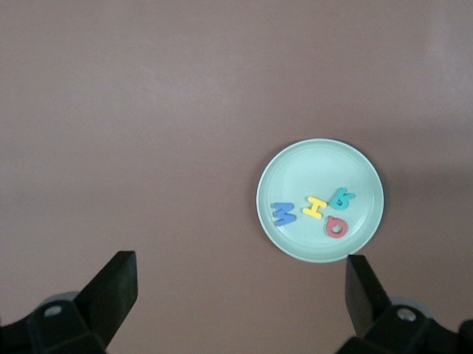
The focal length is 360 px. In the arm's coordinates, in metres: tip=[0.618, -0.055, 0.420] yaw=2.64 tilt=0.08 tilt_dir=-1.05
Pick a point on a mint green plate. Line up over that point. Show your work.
Mint green plate: pixel (315, 166)
Where the gripper would land: (276, 164)
Offset right in the picture ~ 0.062 m
Offset up in the picture ~ -0.005 m
Picture right, in the arm's axes = (cos(yaw), sin(yaw)) = (cos(2.64), sin(2.64)) = (-0.877, 0.481)
Picture up, in the arm's axes = (-sin(yaw), cos(yaw)) = (-0.481, -0.877)
Move = offset right * picture right + offset up * picture up = 0.062 * (-0.877, 0.481) + (-0.005) * (-0.481, -0.877) = (-0.052, 0.034) m
New position = tip + move = (0.618, -0.055) + (-0.052, 0.034) = (0.566, -0.021) m
Length of the move = sqrt((-0.052)**2 + 0.034**2) = 0.062 m
Lined up already (within 0.02 m)? 0.062 >= 0.02, so no
